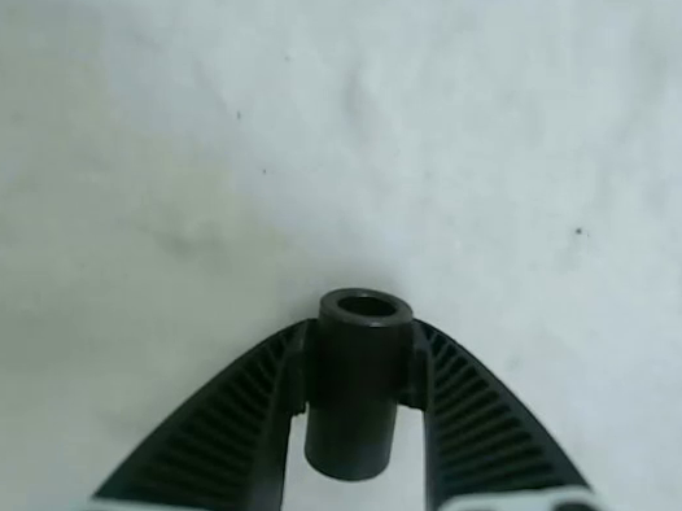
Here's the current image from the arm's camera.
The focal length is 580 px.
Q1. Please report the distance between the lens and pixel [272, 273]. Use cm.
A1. 12.5 cm

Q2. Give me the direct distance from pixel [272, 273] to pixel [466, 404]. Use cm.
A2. 4.9 cm

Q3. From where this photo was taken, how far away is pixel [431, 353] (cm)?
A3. 11.1 cm

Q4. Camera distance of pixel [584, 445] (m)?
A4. 0.133 m

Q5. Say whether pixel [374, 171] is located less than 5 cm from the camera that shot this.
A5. no

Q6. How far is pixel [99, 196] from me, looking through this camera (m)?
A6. 0.122 m

